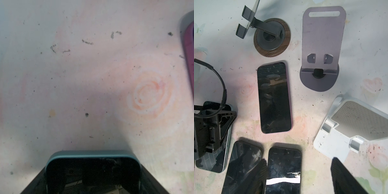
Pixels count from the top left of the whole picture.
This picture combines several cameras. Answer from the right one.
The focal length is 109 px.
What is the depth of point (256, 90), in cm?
26.4
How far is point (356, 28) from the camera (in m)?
0.24
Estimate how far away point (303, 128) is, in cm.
23.6
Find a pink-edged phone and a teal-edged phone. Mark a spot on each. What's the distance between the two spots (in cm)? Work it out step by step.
Pink-edged phone: pixel (274, 97), depth ≈ 24.5 cm
Teal-edged phone: pixel (213, 161), depth ≈ 25.0 cm
Offset across the image ≈ 19.6 cm
Depth offset = 25.0 − 24.5 = 0.5 cm
Total distance = √(offset across the image² + depth offset²) = √(19.6² + 0.5²) = 19.6 cm
